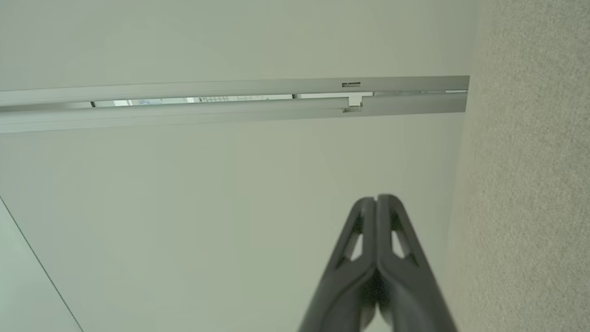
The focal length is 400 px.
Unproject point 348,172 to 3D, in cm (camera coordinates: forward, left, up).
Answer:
(80.5, -10.9, -1.2)

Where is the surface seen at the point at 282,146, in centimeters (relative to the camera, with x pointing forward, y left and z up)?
(78.0, 2.0, 3.8)

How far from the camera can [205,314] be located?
1001mm

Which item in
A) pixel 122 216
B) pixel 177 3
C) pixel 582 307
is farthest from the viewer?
pixel 122 216

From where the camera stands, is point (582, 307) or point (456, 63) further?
point (456, 63)

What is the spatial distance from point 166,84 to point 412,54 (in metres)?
0.430

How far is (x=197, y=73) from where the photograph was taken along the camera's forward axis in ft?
2.379

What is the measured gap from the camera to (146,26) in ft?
2.266

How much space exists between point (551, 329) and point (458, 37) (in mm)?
574

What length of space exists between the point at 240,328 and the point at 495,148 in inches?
34.76

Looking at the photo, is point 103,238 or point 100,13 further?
point 103,238

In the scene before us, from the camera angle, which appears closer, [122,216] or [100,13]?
[100,13]

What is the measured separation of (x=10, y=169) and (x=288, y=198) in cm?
51.3

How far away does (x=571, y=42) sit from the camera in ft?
0.648

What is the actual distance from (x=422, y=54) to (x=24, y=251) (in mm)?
898

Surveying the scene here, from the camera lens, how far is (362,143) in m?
0.774

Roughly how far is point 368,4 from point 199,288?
27.91 inches

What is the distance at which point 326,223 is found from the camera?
2.843 ft

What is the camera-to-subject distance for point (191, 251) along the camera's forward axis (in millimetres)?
905

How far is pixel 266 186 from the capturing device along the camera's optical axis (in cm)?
82.1

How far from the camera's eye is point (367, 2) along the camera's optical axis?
65.5 centimetres

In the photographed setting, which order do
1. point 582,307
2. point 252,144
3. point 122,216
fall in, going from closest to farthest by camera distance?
1. point 582,307
2. point 252,144
3. point 122,216

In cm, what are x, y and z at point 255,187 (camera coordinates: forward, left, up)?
(82.4, 7.5, -4.3)
